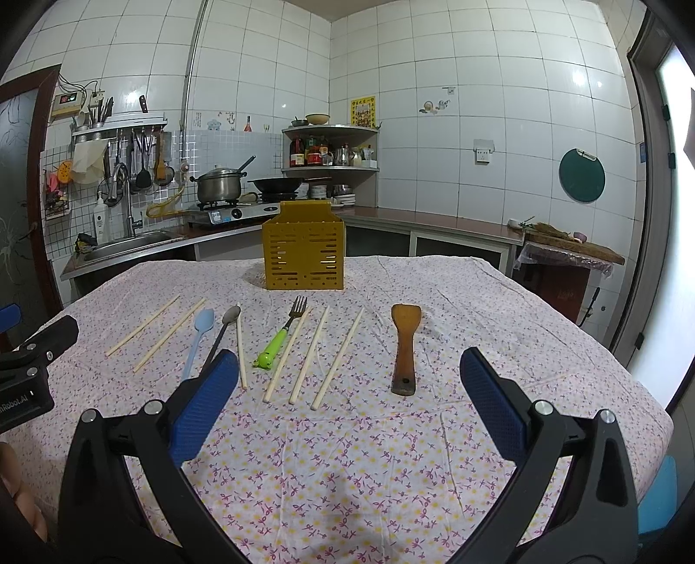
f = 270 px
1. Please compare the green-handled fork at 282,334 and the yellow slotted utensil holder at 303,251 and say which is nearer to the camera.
green-handled fork
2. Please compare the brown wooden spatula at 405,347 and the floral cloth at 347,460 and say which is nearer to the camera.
floral cloth
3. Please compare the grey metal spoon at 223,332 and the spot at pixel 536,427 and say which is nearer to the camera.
spot at pixel 536,427
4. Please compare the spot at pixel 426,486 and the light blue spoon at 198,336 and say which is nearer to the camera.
spot at pixel 426,486
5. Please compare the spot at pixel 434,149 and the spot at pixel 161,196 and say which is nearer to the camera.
spot at pixel 161,196
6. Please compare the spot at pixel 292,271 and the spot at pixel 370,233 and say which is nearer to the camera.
spot at pixel 292,271
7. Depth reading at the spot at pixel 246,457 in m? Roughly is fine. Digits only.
0.17
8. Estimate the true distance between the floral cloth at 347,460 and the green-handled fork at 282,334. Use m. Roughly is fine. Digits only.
0.20
